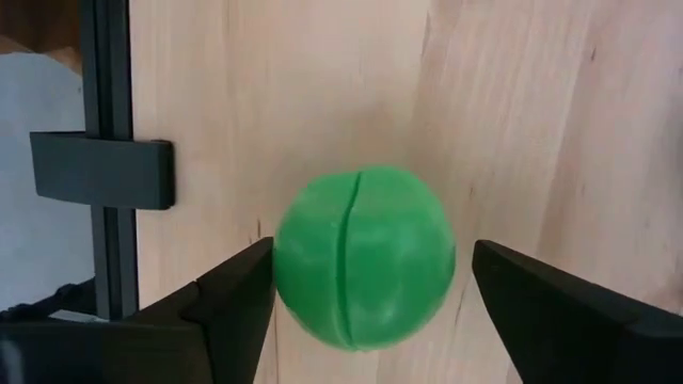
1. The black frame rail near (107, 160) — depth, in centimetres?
12.4 cm
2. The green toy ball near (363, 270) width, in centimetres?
4.7 cm
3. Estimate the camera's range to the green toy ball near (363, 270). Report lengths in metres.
0.080 m
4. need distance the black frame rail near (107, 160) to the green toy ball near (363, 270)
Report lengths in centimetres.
10.4 cm
